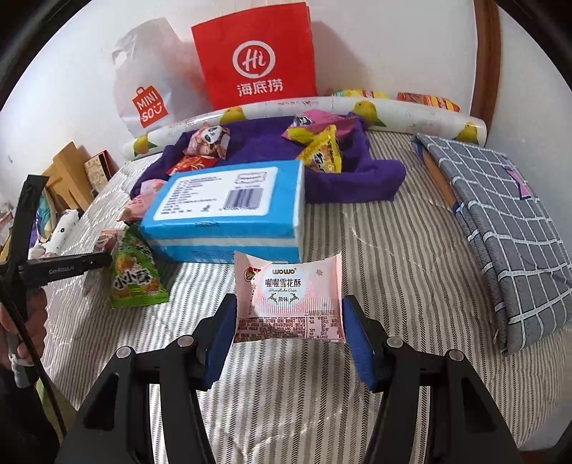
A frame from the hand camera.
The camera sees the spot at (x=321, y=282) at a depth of eleven centimetres.
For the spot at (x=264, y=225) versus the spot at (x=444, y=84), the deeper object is the spot at (x=444, y=84).
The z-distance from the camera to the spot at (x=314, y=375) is fourteen centimetres.
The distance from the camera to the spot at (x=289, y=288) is eleven centimetres.
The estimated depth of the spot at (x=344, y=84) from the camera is forty-three centimetres.
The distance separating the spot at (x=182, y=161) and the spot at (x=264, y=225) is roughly twenty-six centimetres.
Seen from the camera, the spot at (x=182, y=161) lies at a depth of thirty-two centimetres.
